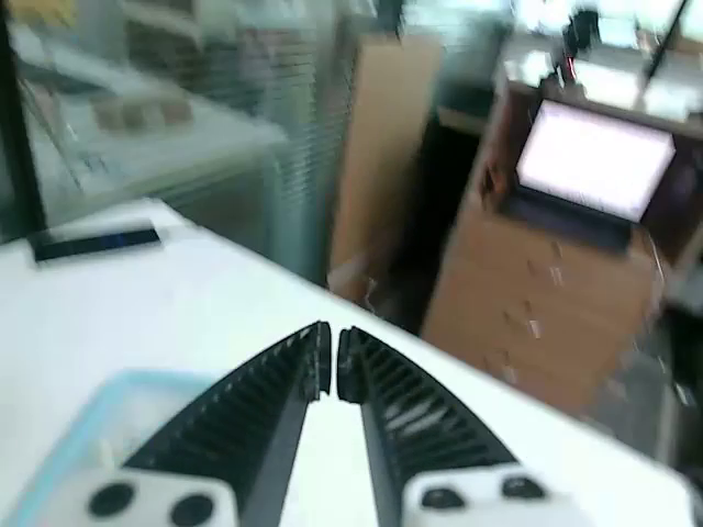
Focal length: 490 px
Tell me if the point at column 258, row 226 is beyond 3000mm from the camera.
No
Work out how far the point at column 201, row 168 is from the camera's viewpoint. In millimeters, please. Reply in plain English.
In camera coordinates, the point at column 201, row 168 has a depth of 992mm.
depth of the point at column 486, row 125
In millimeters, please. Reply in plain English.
Looking through the camera, the point at column 486, row 125 is about 1615mm away.
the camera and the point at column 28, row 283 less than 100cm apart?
Yes
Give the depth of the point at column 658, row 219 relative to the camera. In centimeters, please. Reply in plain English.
From where the picture was taken, the point at column 658, row 219 is about 132.8cm away.
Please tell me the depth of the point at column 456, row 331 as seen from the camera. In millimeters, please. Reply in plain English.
Along the camera's viewing axis, the point at column 456, row 331 is 1481mm out.
